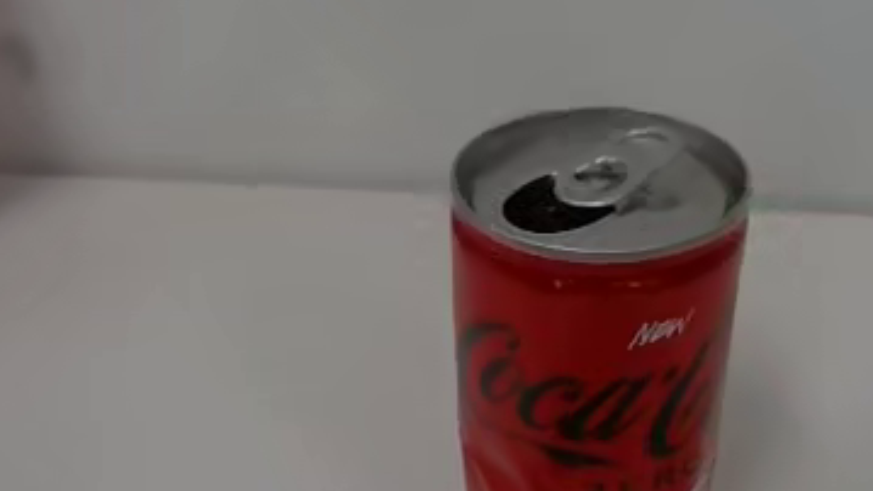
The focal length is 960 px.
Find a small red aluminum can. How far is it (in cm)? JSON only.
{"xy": [599, 377], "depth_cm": 15.9}
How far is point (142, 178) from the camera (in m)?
0.38
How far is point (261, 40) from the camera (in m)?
0.34
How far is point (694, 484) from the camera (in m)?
0.19
